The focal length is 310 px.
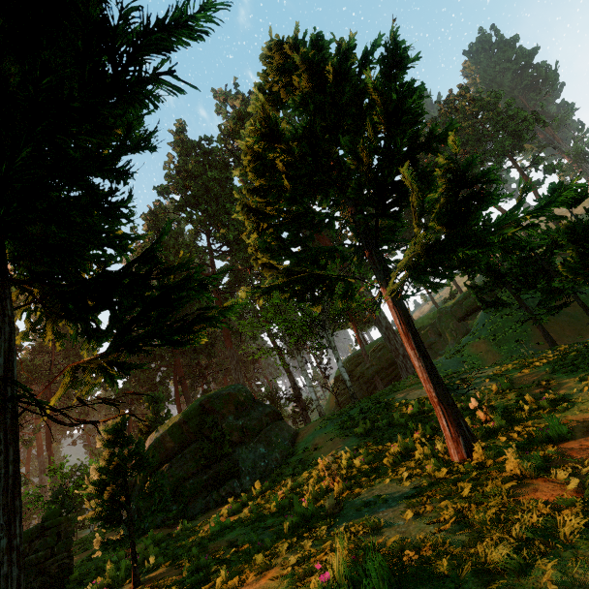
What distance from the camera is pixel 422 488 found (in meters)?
5.20

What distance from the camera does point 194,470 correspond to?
13.7 m

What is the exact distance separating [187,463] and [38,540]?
5.47 metres

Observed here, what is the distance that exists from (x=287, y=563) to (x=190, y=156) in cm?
4538

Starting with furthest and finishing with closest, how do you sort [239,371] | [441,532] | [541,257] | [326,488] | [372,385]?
[372,385] → [239,371] → [541,257] → [326,488] → [441,532]

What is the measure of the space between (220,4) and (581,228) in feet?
46.9

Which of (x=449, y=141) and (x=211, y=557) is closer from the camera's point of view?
(x=449, y=141)

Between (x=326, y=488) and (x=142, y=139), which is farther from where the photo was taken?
(x=326, y=488)

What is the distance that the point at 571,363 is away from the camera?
11037 millimetres

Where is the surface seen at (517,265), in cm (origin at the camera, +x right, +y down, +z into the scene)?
(1438, -184, 2014)

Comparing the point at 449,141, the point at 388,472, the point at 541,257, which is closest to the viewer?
the point at 449,141

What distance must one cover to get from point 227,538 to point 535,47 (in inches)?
4052

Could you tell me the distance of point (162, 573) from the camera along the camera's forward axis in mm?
6951

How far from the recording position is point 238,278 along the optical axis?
42627mm

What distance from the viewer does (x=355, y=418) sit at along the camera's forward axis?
1473cm

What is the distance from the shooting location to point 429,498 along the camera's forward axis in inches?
191

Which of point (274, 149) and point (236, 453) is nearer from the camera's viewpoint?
point (274, 149)

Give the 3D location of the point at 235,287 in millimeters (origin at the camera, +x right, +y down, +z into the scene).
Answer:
(-8673, -1078, 45641)

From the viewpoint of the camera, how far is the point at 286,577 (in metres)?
3.65

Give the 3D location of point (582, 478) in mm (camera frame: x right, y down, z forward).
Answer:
(3694, 2354, 4000)

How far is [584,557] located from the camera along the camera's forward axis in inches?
92.1

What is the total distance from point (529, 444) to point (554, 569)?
16.9 ft

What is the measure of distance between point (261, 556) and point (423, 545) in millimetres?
2754
